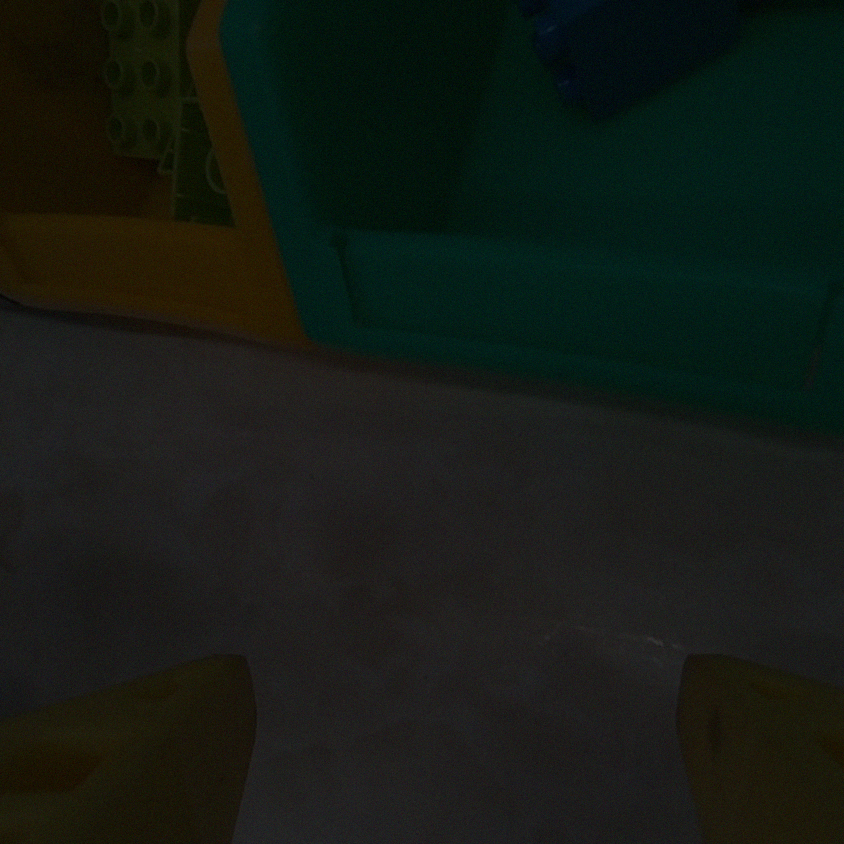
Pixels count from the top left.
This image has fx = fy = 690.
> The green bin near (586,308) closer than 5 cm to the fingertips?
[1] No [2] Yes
[1] No
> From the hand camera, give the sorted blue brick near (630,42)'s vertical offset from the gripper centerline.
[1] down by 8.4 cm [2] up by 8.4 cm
[2] up by 8.4 cm
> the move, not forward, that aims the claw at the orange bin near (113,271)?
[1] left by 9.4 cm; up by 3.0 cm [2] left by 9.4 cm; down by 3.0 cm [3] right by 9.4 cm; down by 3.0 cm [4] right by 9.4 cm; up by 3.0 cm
[1] left by 9.4 cm; up by 3.0 cm
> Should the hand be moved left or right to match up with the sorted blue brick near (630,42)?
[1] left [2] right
[2] right
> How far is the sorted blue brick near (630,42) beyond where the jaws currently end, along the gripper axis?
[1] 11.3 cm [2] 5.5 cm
[1] 11.3 cm
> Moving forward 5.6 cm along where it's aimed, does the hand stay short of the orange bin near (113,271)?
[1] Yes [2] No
[1] Yes
